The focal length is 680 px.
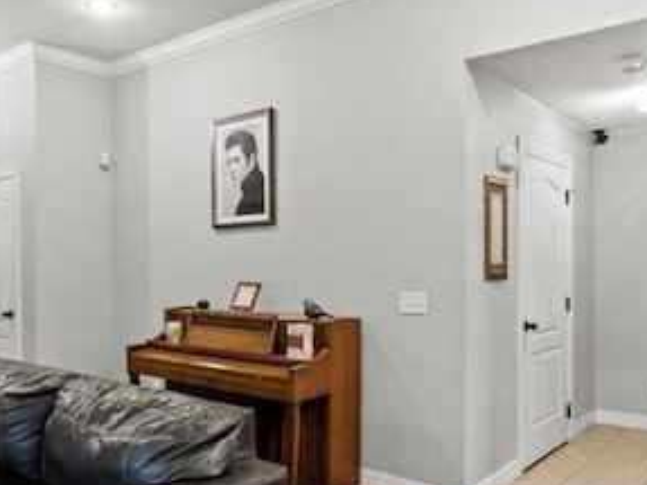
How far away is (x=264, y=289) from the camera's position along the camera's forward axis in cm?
438

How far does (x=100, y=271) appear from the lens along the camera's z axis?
17.4 feet

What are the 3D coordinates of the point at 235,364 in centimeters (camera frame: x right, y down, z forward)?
(-50, 69, 372)

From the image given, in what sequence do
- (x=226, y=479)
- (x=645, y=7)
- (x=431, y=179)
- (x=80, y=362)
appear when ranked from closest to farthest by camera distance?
(x=226, y=479) → (x=645, y=7) → (x=431, y=179) → (x=80, y=362)

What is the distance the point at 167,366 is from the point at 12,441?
1455mm

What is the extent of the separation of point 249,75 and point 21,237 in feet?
7.03

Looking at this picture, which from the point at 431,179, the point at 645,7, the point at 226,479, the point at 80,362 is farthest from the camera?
the point at 80,362

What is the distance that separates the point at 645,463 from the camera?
4.44 metres

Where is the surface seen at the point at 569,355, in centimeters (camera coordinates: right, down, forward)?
(175, 83, 497)

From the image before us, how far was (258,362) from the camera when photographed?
3.68 m

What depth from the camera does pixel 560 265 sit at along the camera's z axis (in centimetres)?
486

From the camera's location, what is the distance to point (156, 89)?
16.9ft

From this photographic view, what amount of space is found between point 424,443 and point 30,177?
3.44m

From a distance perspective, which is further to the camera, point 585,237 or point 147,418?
point 585,237

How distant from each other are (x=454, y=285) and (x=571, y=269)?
1.83 m

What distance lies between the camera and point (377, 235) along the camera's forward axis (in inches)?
154

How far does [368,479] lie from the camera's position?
3849 millimetres

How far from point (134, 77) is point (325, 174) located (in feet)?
6.91

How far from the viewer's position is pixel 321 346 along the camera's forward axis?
369 cm

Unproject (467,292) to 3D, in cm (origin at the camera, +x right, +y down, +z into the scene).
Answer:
(74, 27, 359)

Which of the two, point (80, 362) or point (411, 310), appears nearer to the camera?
point (411, 310)

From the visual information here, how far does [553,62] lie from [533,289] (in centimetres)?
140
